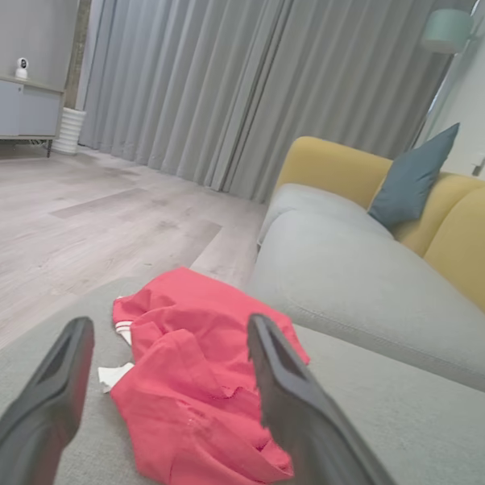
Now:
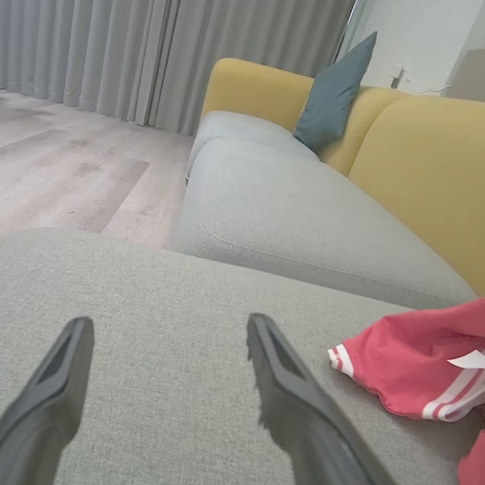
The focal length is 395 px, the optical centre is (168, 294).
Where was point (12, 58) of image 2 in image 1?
[108, 124]
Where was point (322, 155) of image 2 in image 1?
[397, 235]
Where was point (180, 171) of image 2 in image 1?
[252, 236]
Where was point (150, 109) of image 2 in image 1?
[226, 177]
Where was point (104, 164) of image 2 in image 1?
[180, 223]
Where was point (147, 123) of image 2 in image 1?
[222, 189]
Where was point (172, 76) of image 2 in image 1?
[251, 148]
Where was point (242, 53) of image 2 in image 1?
[320, 133]
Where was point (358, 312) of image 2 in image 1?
[432, 387]
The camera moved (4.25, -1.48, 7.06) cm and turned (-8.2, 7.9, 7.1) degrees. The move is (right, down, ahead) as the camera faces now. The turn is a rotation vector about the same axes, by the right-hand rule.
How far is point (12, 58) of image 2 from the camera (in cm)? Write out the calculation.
Match in image 1: (108, 124)
Lens distortion: too large to triangulate
Estimated depth ≈ 353.3 cm
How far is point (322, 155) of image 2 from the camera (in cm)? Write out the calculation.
Match in image 1: (397, 235)
Lens distortion: small
Corrected for the turn = (397, 235) rotated by (8.2, -7.9, -7.1) degrees = (324, 157)
Shift in x = 324 − 322 = 2 px, too small to triangulate
Estimated depth ≈ 188.9 cm
